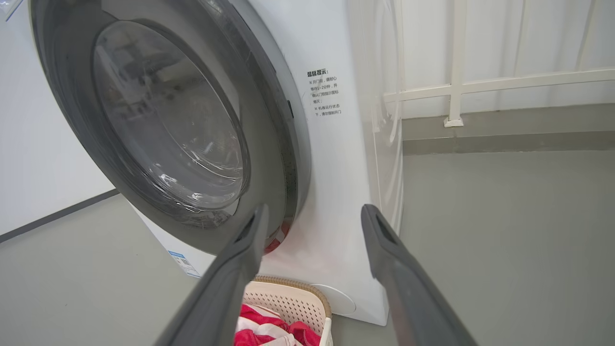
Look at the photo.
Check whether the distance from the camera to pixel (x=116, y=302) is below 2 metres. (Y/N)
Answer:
Y.
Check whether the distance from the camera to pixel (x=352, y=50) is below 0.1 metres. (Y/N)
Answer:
N.
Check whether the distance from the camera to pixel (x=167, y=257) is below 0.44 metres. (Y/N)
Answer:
N.
